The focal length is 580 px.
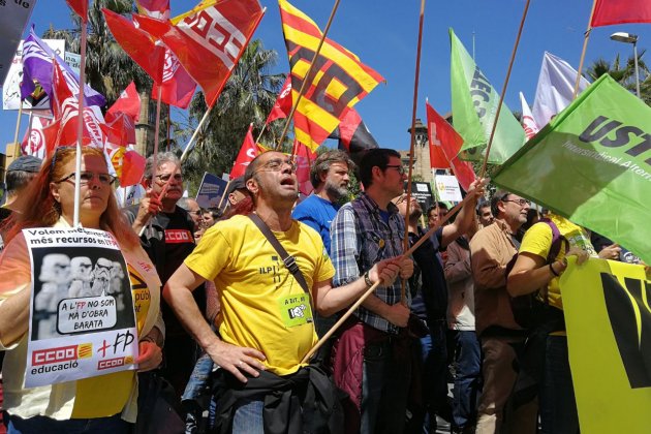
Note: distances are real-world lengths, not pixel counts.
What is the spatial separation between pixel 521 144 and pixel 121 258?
414 cm

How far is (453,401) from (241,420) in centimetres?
320

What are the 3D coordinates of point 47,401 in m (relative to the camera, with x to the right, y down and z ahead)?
(-0.98, 0.65, 2.04)

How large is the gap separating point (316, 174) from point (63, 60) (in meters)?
4.53

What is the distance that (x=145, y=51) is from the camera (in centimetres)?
372

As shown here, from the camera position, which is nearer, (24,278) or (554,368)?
(24,278)

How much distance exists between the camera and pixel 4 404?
6.71 ft

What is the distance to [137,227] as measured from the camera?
11.3ft

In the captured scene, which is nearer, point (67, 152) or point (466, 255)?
point (67, 152)

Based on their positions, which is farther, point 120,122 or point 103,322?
point 120,122

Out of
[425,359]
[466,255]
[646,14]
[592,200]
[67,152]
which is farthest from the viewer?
[466,255]

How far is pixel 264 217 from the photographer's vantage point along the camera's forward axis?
2895mm

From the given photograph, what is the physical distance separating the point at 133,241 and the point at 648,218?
238cm

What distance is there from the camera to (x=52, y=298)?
1.95 meters

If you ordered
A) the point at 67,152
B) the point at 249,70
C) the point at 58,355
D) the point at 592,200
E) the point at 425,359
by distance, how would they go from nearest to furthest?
the point at 58,355 < the point at 67,152 < the point at 592,200 < the point at 425,359 < the point at 249,70

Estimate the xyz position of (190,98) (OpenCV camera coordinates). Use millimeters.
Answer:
(-1006, -883, 4344)

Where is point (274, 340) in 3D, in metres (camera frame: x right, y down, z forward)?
(-0.23, 0.55, 2.59)

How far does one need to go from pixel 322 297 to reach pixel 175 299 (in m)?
0.80

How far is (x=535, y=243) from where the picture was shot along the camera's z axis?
11.3 ft

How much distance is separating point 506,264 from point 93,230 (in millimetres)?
3144

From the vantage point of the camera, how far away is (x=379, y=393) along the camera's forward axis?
3.34m

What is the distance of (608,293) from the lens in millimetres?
2969

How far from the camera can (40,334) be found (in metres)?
1.91
